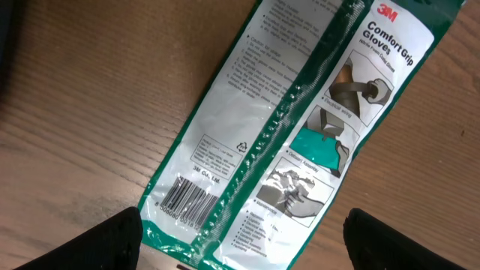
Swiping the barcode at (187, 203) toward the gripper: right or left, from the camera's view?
Right.
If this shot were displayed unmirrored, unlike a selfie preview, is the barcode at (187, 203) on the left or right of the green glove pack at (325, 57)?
Left.
